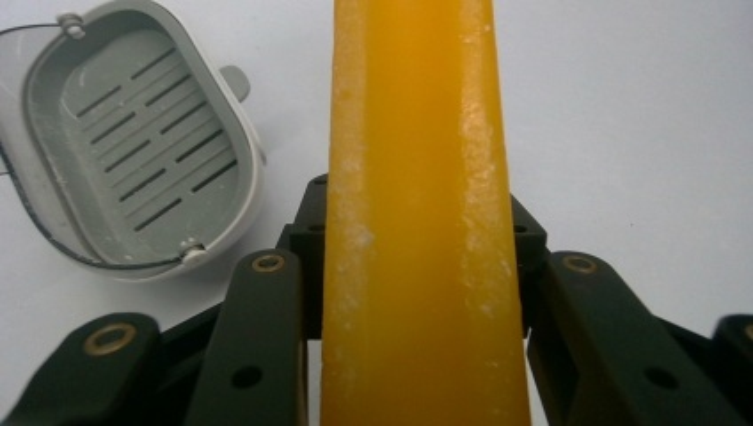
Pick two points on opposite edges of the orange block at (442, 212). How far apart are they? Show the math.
Actual size ≈ 3.6 cm
Edges: (327, 212), (510, 212)
Size in pixels = 510 − 327 = 183 px
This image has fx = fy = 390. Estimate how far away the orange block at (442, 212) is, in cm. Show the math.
Depth = focal length × actual size / size in pixels = 390 × 3.6 / 183 = 7.7 cm
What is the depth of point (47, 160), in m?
0.166
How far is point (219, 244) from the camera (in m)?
0.155
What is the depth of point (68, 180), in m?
0.169
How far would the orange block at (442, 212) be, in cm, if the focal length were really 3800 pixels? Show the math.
Depth = focal length × actual size / size in pixels = 3800 × 3.6 / 183 = 74.8 cm
